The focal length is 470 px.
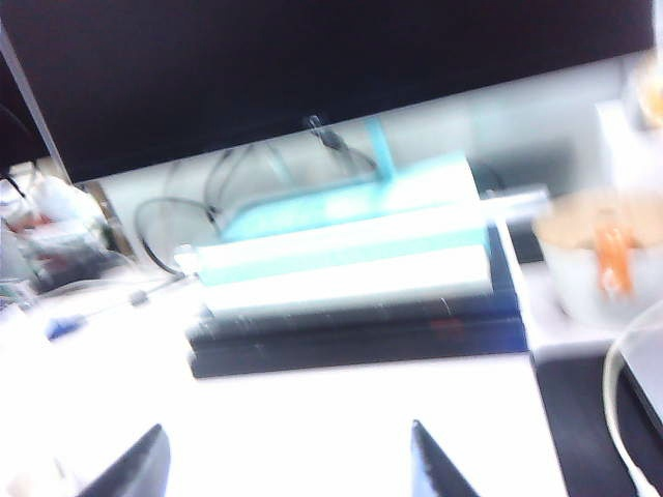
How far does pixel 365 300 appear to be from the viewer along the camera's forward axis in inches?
15.72

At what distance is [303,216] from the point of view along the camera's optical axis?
0.483 m

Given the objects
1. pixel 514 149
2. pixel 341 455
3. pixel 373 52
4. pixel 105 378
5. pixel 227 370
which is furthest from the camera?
pixel 514 149

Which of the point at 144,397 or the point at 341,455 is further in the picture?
the point at 144,397

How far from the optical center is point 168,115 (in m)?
0.429

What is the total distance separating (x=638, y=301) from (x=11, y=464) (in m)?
0.505

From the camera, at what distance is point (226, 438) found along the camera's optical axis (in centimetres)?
36.0

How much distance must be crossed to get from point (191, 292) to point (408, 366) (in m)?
0.359

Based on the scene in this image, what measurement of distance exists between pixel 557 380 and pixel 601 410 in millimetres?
36

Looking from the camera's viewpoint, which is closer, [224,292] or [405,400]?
[405,400]

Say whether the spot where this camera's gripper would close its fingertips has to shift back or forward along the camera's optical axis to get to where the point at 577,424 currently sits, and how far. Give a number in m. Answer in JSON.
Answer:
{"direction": "forward", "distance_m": 0.196}

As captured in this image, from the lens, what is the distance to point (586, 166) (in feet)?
1.859

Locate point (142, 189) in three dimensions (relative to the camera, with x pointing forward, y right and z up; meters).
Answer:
(0.652, -0.269, 0.079)

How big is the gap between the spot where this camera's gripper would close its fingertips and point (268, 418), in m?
0.293

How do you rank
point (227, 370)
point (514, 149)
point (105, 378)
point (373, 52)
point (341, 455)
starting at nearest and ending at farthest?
point (341, 455), point (373, 52), point (227, 370), point (105, 378), point (514, 149)

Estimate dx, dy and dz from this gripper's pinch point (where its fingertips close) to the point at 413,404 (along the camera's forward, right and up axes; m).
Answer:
(0.249, 0.065, -0.078)

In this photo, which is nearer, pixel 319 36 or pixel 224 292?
pixel 319 36

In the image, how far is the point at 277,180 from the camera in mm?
598

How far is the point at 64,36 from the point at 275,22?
19.2 centimetres

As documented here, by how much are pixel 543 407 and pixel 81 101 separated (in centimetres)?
45.8

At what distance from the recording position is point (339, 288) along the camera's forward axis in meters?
0.409

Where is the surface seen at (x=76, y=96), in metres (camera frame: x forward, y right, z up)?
(0.434, -0.239, 0.138)

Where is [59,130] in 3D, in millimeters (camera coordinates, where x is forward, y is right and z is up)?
(450, -264, 110)

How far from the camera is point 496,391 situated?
33.5 cm

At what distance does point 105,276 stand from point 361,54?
22.41 inches

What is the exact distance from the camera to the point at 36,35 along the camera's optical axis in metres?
0.416

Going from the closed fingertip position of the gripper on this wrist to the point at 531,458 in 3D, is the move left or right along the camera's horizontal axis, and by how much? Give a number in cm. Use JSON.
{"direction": "right", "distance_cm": 12.4}
